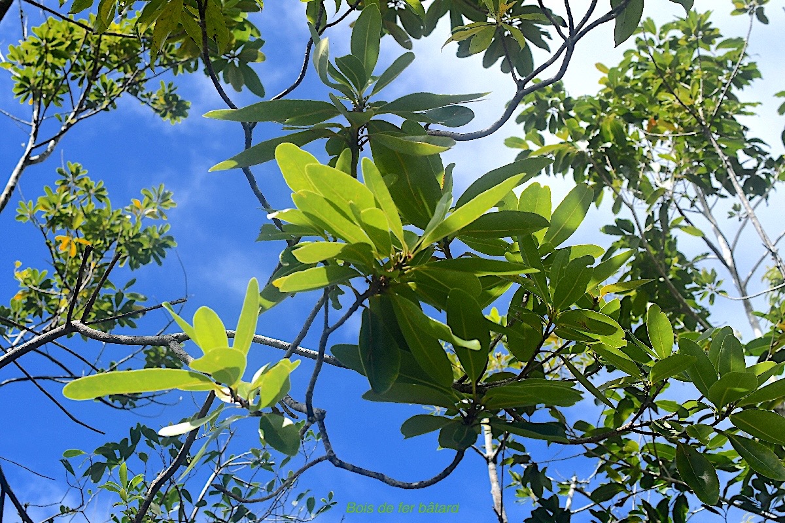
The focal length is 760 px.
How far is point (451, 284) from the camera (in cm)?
57.1
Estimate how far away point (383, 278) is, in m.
0.56
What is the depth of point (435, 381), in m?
0.60
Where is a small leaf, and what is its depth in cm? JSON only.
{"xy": [378, 352], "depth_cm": 57.2}
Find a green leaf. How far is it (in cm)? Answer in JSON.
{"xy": [135, 382], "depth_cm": 47.9}
